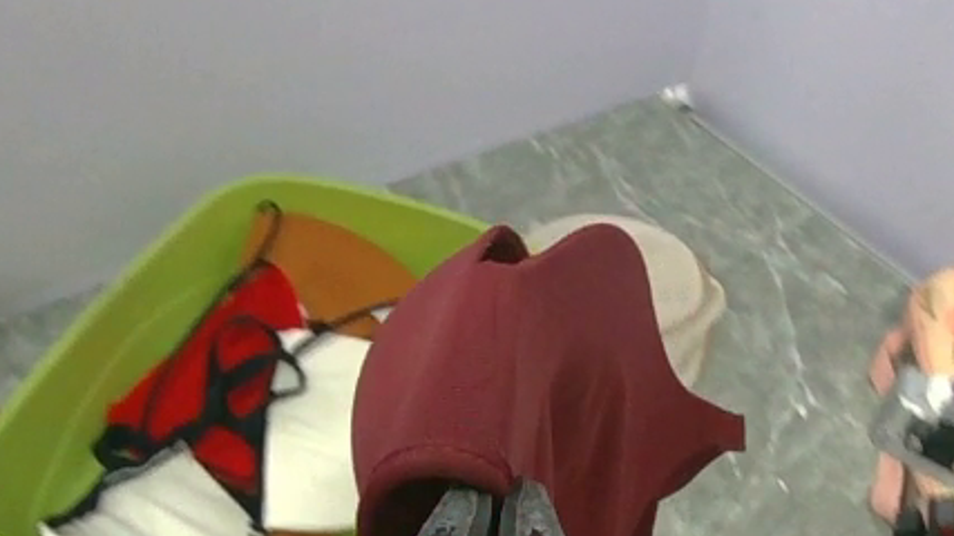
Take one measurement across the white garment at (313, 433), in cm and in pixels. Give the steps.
True span ~ 12.1 cm
Opposite edges: (305, 533), (321, 335)
Span in pixels = sqrt((321 - 305)**2 + (533 - 335)**2) = 199 px
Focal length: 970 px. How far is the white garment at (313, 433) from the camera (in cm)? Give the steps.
Depth = focal length * true span / span in pixels = 970 * 12.1 / 199 = 59.0 cm
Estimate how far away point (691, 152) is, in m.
0.938
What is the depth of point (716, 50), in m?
0.985
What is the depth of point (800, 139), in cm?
94.4
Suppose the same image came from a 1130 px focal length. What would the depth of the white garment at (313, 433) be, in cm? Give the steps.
Depth = focal length * true span / span in pixels = 1130 * 12.1 / 199 = 68.7 cm
